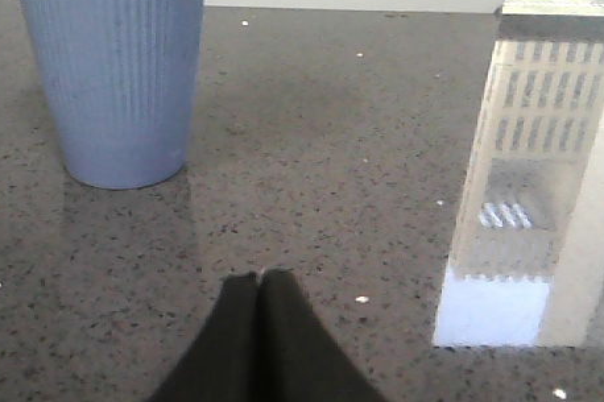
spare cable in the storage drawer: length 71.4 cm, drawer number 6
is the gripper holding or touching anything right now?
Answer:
No, the dark tips look closed together with nothing held between them.
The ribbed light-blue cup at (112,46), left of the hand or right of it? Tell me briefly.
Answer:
Relative to the gripper, the ribbed light-blue cup at (112,46) is on the left.
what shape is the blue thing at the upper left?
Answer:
It's round and tapers toward the bottom, with vertical ribs on its side.
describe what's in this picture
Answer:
A ribbed blue cup-like container stands at the upper left of a speckled grey-brown surface, with a pale, partly see-through slotted object on the right and dark gripper tips at the bottom.
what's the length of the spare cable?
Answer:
71.4 cm
